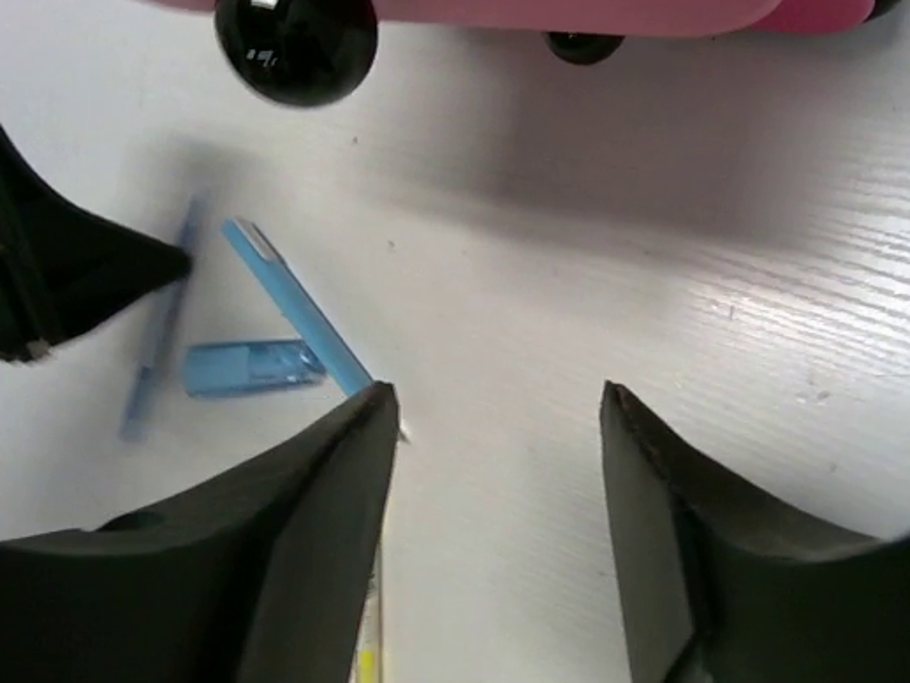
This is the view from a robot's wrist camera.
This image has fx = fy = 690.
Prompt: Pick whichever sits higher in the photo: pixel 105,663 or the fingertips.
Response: The fingertips.

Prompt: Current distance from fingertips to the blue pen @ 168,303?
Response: Roughly 293mm.

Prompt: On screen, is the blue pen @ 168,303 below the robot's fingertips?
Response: No.

